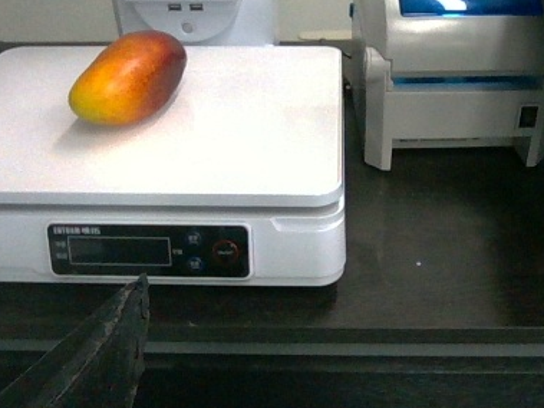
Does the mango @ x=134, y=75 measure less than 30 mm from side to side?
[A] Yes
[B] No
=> B
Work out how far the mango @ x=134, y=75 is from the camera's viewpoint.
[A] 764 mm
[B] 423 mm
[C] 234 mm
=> B
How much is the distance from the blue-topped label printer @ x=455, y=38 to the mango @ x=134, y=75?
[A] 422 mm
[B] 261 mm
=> B
